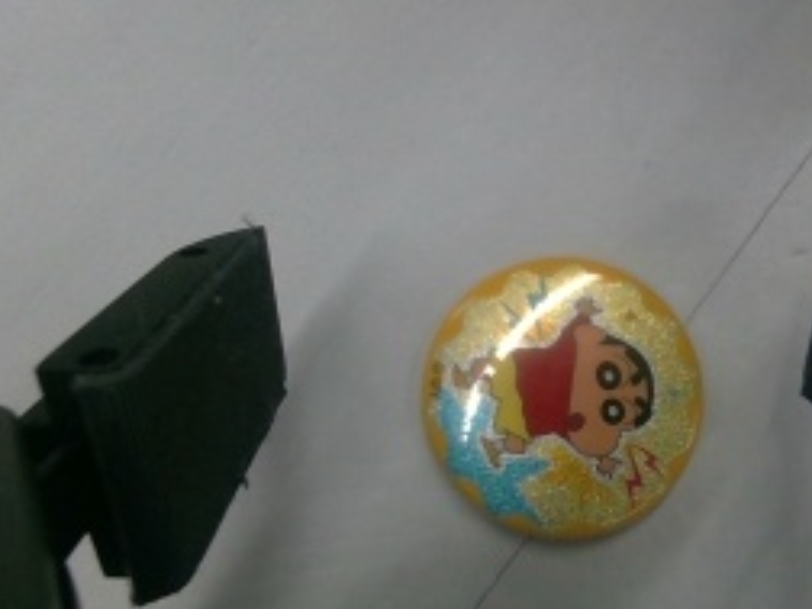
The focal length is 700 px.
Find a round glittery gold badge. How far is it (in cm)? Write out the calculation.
Position in the image: (562, 394)
Opposite edges: (563, 259), (563, 536)
Apparent size = 536 - 259 = 277 px
Real size ≈ 4.3 cm
Distance from the camera = focal length × real size / apparent size = 700 × 4.3 / 277 = 10.9 cm
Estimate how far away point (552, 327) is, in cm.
10.9
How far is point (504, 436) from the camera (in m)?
0.11
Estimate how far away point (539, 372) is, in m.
0.11
